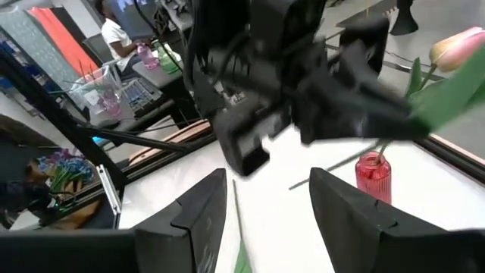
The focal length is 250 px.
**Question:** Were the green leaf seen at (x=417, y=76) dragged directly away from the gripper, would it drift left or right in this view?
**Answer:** Right

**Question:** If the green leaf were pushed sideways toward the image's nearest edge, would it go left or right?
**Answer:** Right

